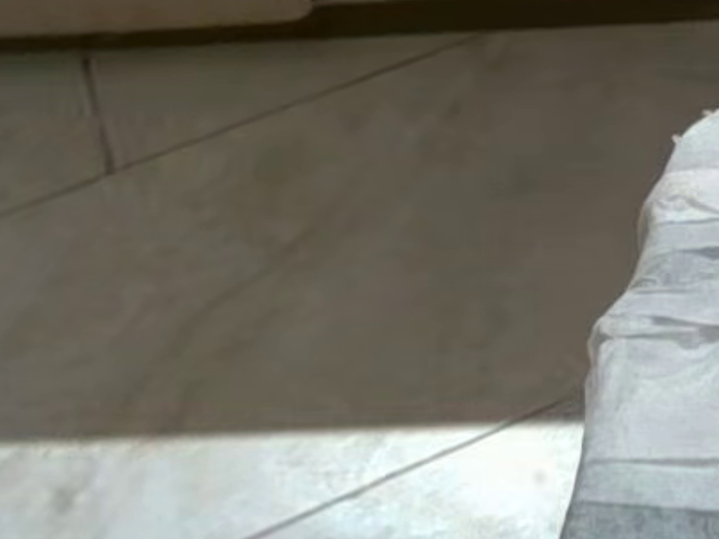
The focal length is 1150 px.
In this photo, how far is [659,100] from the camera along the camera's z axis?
898mm

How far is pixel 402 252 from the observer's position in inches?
34.97

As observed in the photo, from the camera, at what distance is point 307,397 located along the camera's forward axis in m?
0.847

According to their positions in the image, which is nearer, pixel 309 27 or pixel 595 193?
pixel 595 193

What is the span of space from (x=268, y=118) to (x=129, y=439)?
0.279 metres

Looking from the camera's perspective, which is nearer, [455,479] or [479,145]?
[455,479]

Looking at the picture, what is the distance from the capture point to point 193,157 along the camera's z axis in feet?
3.237

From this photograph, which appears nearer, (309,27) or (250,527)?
(250,527)

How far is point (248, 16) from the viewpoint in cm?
97.1

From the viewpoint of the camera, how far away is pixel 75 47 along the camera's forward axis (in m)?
1.084

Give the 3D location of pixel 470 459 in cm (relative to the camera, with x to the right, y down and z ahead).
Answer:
(7.5, 12.6, 78.8)

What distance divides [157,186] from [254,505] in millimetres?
288

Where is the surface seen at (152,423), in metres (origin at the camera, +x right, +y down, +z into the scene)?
(-0.134, 0.105, 0.869)

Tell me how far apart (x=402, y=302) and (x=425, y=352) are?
0.046m

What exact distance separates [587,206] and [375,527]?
0.907 feet

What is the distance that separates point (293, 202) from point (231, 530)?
0.842 ft

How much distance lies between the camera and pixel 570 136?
2.959ft

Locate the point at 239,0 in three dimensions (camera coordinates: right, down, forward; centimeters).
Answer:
(-8.9, -21.1, 95.5)

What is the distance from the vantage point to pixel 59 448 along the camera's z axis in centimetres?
87.9

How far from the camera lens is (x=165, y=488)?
842mm

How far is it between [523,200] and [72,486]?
36.3 cm
